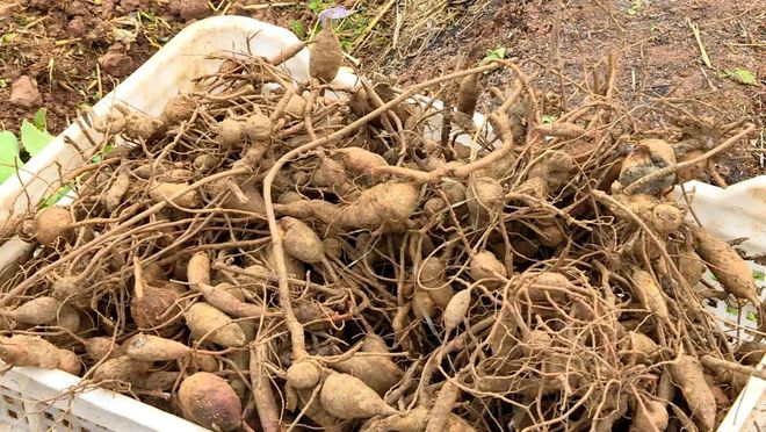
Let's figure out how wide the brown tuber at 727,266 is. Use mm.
22mm.
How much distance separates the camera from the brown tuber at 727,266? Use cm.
99.8cm.
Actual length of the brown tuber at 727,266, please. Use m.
0.070m.
